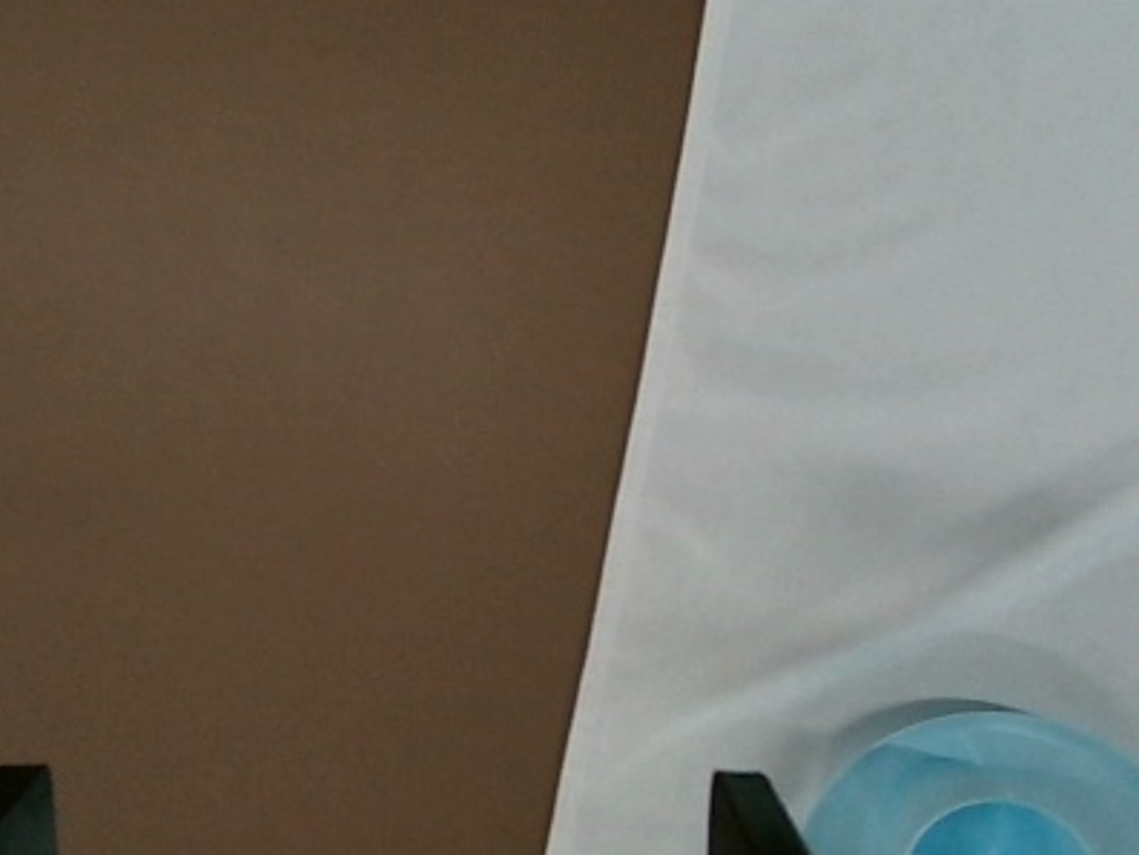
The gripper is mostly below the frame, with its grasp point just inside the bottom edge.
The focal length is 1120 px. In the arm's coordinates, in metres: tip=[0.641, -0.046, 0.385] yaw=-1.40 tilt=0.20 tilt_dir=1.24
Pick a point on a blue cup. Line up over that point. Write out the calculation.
Blue cup: at (999, 824)
Going straight down, the gripper lands at: (567, 545)
Gap right in the image ≈ 0.192 m
Gap up in the image ≈ -0.127 m
Image right, in the arm's axes = (cos(yaw), sin(yaw)) = (cos(-1.40), sin(-1.40)) = (0.170, -0.985)
Image up, in the arm's axes = (-sin(yaw), cos(yaw)) = (0.985, 0.170)
Move = gap right × image right + gap up × image up = 0.192 × (0.170, -0.985) + (-0.127) × (0.985, 0.170) = (-0.092, -0.211) m
Goal = tip + move = (0.641, -0.046) + (-0.092, -0.211) = (0.549, -0.257) m
Distance to move = √((-0.092)² + (-0.211)²) = 0.230 m
Already lined up (within 0.02 m)? 0.230 ≥ 0.02, so no
